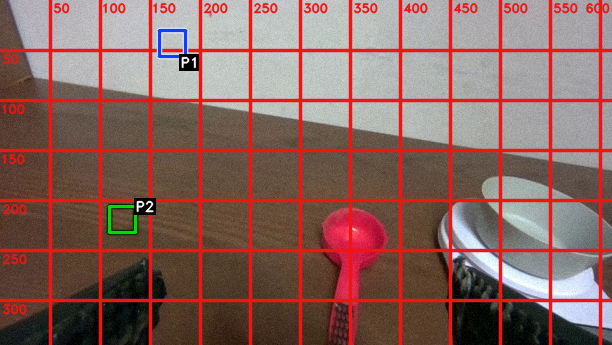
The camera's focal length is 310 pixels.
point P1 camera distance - 0.557 m
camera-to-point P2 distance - 0.325 m
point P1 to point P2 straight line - 0.368 m
